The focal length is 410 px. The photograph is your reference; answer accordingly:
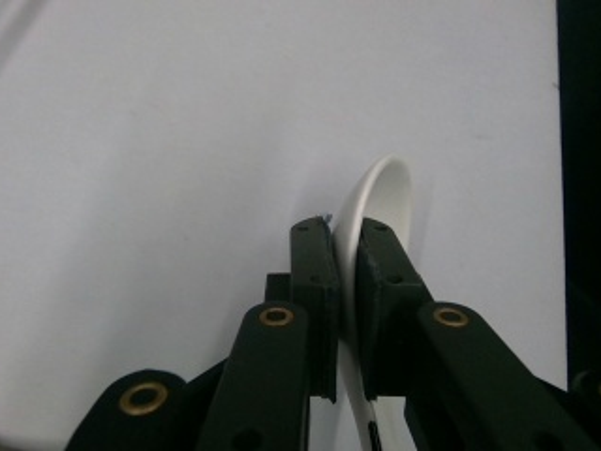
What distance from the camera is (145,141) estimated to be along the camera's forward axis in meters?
0.162

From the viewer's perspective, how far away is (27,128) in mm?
164

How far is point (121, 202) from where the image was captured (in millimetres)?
152

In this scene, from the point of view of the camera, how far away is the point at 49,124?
0.165m

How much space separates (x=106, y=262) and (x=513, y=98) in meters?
0.173

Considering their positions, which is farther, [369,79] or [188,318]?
[369,79]

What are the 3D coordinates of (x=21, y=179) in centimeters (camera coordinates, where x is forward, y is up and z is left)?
(15.6, 1.8, 10.7)

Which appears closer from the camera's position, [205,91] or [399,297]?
[399,297]

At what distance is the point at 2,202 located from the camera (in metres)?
0.152

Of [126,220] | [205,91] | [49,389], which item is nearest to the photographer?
[49,389]

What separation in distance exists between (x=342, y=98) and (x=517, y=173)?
0.075 m

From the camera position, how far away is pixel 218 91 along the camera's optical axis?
0.171m

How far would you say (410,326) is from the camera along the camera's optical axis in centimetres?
7.5

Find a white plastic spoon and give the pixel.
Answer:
[384, 188]

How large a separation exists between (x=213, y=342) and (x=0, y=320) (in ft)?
0.237

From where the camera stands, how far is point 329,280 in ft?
0.263

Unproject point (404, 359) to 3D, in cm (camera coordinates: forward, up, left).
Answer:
(7.9, -2.6, -2.0)
